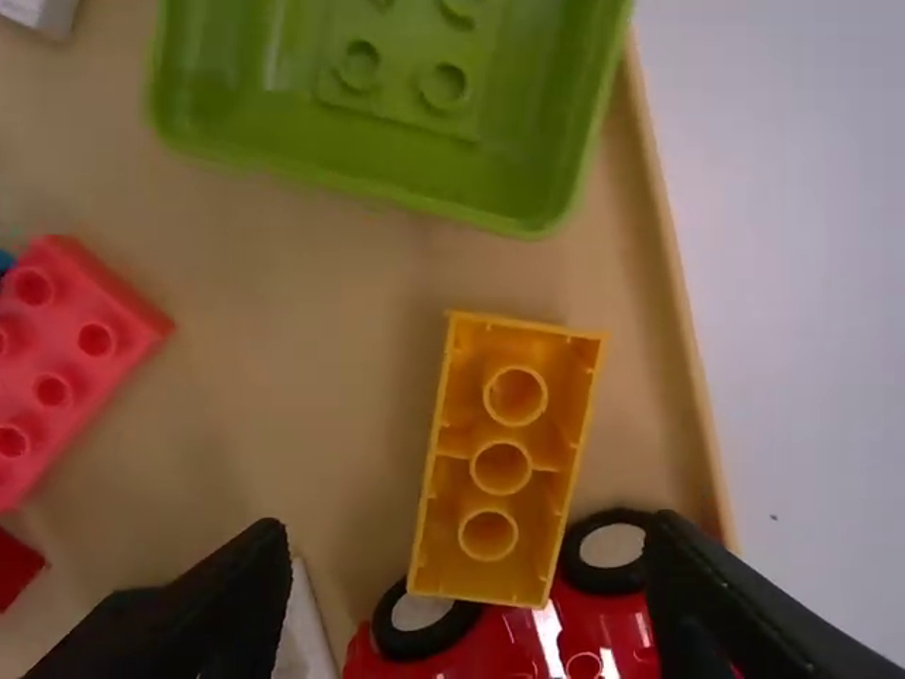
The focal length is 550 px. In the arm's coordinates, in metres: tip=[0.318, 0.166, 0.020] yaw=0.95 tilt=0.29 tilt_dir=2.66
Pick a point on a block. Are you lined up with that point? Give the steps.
Block: pixel (516, 378)
Spot straight below the gripper: (472, 479)
Gap right in the picture ≈ 0.011 m
Gap up in the picture ≈ 0.021 m
Picture right, in the arm's axes = (cos(yaw), sin(yaw)) = (cos(0.95), sin(0.95)) = (0.582, 0.813)
Picture up, in the arm's axes = (-sin(yaw), cos(yaw)) = (-0.813, 0.582)
Move = gap right × picture right + gap up × picture up = 0.011 × (0.582, 0.813) + 0.021 × (-0.813, 0.582) = (-0.011, 0.021) m
New position = tip + move = (0.318, 0.166) + (-0.011, 0.021) = (0.307, 0.187) m
Length of the move = √((-0.011)² + 0.021²) = 0.024 m
Lined up (within 0.02 m)? 0.024 ≥ 0.02, so no
